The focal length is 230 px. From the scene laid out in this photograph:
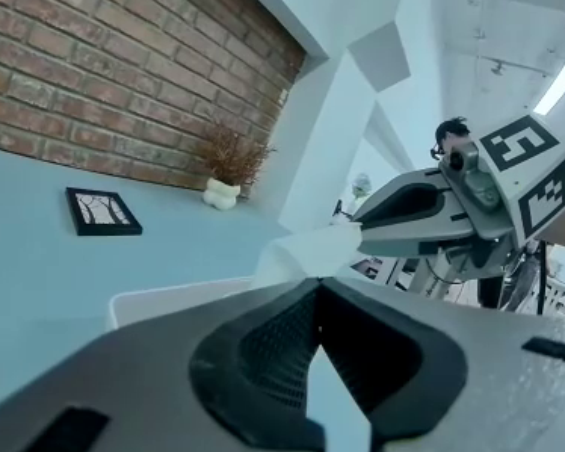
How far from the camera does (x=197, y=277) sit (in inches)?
14.67

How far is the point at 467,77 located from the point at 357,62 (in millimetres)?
3079

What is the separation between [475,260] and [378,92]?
3.841 ft

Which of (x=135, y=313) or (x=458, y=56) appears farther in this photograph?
(x=458, y=56)

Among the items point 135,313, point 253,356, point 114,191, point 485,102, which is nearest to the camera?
point 253,356

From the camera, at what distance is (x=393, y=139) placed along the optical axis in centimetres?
175.9

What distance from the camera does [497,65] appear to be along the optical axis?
5.330 ft

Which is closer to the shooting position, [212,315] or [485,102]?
[212,315]

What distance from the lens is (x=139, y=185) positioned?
0.596m

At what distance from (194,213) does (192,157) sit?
0.232 meters

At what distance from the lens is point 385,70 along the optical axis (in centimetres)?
82.9

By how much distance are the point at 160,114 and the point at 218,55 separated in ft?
0.850

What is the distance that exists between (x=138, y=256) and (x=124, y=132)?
0.396 meters

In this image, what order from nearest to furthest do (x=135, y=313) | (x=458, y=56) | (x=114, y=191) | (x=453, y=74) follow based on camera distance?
(x=135, y=313) → (x=114, y=191) → (x=458, y=56) → (x=453, y=74)

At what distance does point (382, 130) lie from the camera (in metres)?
1.597

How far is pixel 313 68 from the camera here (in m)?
0.776

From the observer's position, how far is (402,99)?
4.685ft

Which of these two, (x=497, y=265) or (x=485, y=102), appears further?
(x=485, y=102)

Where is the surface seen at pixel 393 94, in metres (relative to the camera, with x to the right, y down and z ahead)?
(0.766, -0.889, 1.276)

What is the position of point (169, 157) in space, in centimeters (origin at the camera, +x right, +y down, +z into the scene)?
(-35.4, -19.6, 66.1)

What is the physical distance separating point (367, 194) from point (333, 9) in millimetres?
1197

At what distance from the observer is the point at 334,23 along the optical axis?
65.2 centimetres

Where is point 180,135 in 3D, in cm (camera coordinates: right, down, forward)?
(-32.4, -26.6, 64.9)
